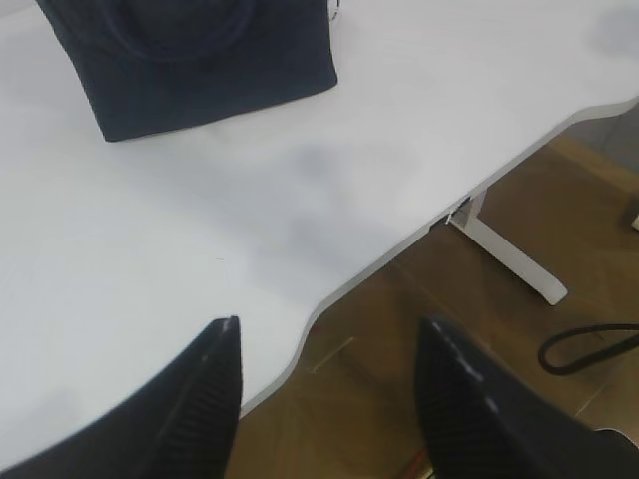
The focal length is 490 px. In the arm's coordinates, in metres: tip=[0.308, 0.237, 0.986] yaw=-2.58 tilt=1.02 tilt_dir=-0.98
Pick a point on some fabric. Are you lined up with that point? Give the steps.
Fabric: at (163, 65)
Going straight down, the gripper lands: below the picture
Gap right in the picture: about -0.133 m
Gap up in the picture: about 0.286 m
Picture right, in the arm's axes = (cos(yaw), sin(yaw)) = (cos(-2.58), sin(-2.58)) = (-0.846, -0.533)
Picture up, in the arm's axes = (-sin(yaw), cos(yaw)) = (0.533, -0.846)
Move = gap right * picture right + gap up * picture up = -0.133 * (-0.846, -0.533) + 0.286 * (0.533, -0.846) = (0.265, -0.171) m
Target = tip + move = (0.308, 0.237) + (0.265, -0.171) = (0.573, 0.066) m
Length of the move = sqrt(0.265^2 + (-0.171)^2) = 0.315 m
Lined up (within 0.02 m)? 0.315 >= 0.02, so no
